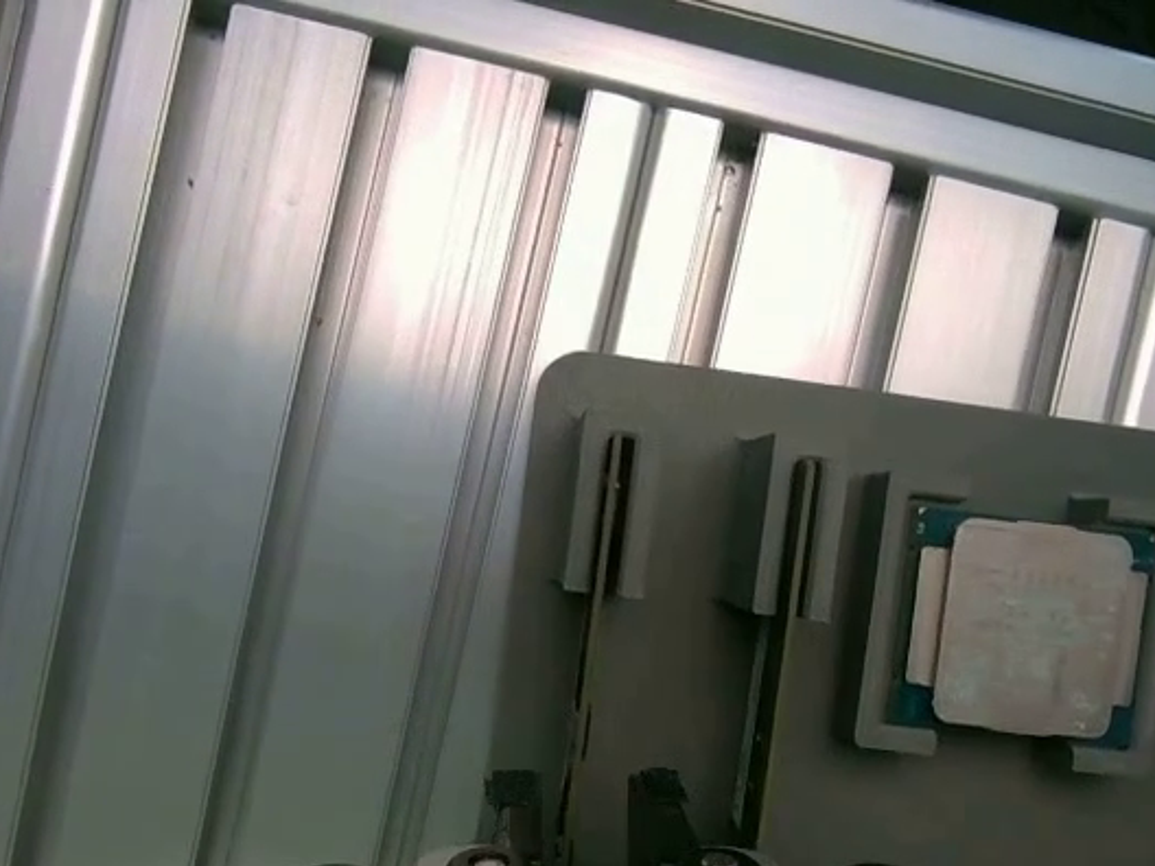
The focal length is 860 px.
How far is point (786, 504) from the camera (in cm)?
16.5
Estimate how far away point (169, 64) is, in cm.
18.7
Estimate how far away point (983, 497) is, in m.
0.19
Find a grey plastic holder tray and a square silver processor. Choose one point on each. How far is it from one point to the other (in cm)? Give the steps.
Grey plastic holder tray: pixel (712, 556), depth: about 18.6 cm
Square silver processor: pixel (1037, 633), depth: about 17.5 cm
Difference in the image plane: about 6.7 cm
Depth difference = 18.6 - 17.5 = 1.1 cm
Distance = sqrt(difference in the image plane^2 + depth difference^2) = sqrt(6.7^2 + 1.1^2) = 6.8 cm
